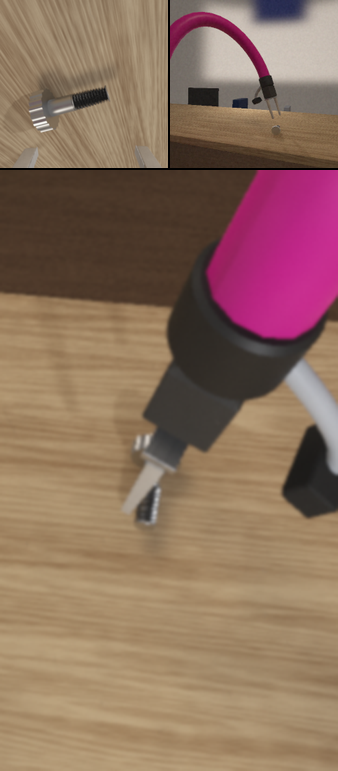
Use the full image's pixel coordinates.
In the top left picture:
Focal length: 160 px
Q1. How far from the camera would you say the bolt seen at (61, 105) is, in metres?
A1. 0.140 metres or so.

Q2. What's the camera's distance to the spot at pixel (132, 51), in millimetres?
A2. About 139 millimetres from the camera.

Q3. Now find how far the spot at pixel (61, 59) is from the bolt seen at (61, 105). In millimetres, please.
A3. About 41 millimetres, straight-line.

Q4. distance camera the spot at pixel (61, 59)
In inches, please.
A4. The spot at pixel (61, 59) sits about 5.5 inches away.

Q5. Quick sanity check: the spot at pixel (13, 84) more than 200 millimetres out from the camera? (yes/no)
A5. no

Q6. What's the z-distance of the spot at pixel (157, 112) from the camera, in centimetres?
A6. 19.2 centimetres from the camera.

